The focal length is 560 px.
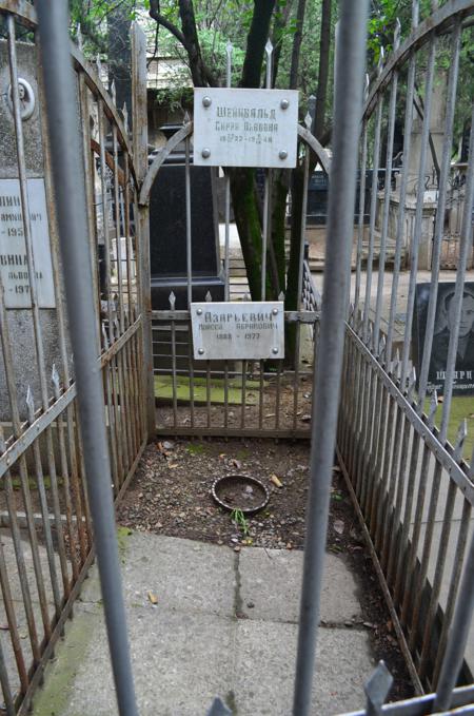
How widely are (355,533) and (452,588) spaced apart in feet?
5.11

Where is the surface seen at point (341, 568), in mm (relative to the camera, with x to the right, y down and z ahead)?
(604, 1215, 3244)

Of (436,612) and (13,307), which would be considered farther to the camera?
(13,307)

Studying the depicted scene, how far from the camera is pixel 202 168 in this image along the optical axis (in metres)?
5.90

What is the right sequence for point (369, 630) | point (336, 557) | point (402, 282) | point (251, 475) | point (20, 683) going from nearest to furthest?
point (20, 683)
point (369, 630)
point (336, 557)
point (251, 475)
point (402, 282)

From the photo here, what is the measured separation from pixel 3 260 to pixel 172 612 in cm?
223

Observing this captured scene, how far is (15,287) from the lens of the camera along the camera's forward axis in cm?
347

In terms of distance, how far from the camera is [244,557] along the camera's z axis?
335 centimetres

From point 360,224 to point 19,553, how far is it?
2598 millimetres

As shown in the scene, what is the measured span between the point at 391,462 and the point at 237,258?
7.57 meters

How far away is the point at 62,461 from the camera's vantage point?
2.64 m

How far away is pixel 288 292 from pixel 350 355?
74.7 inches

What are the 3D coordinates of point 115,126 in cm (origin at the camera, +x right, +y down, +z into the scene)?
(-74, -142, 344)

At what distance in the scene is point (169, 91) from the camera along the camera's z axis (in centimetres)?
1659

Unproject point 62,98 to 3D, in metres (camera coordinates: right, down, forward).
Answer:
(-0.20, -0.29, 0.63)

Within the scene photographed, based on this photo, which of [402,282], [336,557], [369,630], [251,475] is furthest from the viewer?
[402,282]

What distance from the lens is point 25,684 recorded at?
220 cm

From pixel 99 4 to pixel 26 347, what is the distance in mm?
5813

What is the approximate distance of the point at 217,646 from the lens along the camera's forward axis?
8.77 ft

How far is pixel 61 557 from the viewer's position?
2.64 meters

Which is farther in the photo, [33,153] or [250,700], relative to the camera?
[33,153]

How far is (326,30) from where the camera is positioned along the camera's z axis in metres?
5.71

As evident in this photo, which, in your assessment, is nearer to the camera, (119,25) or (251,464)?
(251,464)
